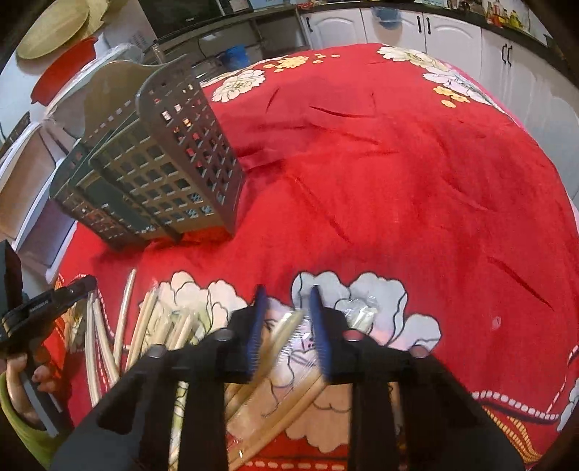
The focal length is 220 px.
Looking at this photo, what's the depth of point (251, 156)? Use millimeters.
192 millimeters.
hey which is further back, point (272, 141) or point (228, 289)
Point (272, 141).
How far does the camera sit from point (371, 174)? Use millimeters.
140 millimeters.
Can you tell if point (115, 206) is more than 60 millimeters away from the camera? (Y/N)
Y.
